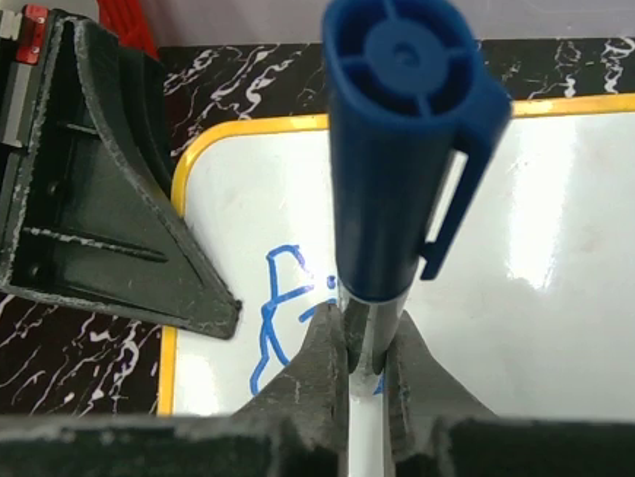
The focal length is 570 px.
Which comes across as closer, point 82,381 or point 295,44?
point 82,381

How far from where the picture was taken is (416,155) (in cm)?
5.0

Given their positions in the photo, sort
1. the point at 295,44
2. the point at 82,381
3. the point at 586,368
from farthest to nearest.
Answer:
1. the point at 295,44
2. the point at 82,381
3. the point at 586,368

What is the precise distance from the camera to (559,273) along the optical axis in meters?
0.167

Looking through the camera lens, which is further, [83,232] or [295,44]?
[295,44]

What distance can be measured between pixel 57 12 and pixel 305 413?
18.3 cm

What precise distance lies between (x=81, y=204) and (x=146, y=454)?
7.87 inches

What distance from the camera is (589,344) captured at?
16.0 cm

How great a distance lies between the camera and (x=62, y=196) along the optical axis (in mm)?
219

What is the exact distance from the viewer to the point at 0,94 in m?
0.208

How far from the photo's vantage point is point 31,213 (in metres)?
0.209

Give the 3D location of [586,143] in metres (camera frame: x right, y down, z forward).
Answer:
(0.085, -0.030, 0.173)

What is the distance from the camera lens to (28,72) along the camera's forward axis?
20.8 cm

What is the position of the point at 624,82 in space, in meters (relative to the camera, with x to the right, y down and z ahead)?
(0.260, -0.133, 0.461)

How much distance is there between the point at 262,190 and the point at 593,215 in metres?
0.116

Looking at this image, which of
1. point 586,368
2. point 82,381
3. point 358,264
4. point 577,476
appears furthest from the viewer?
point 82,381

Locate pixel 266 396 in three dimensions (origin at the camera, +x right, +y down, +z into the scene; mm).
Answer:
(-8, 25, 93)

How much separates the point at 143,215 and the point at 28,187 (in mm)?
38

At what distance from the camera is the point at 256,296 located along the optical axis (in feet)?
0.697

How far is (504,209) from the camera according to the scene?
0.580 feet

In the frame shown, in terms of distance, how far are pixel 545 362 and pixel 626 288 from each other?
3.3 centimetres

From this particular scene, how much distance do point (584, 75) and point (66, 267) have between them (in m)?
0.446

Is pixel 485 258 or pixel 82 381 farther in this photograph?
pixel 82 381
